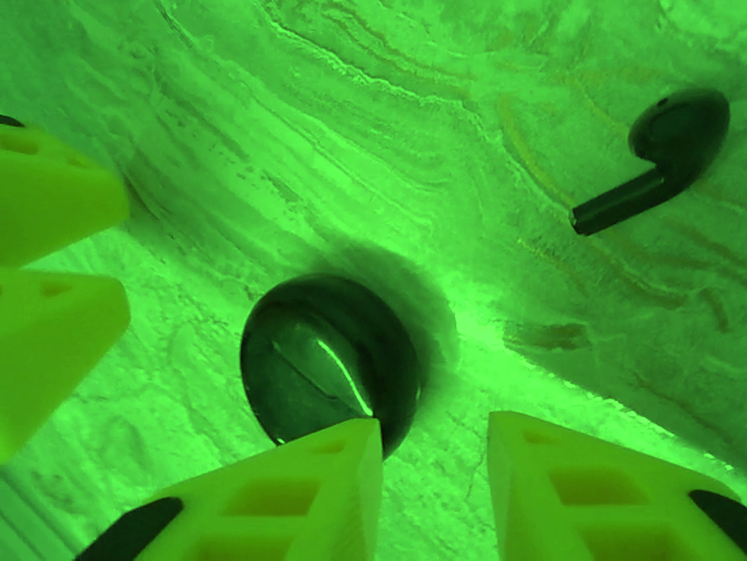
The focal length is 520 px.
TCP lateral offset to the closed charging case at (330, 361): 23 millimeters to the left
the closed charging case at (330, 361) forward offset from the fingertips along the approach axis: 24 millimeters
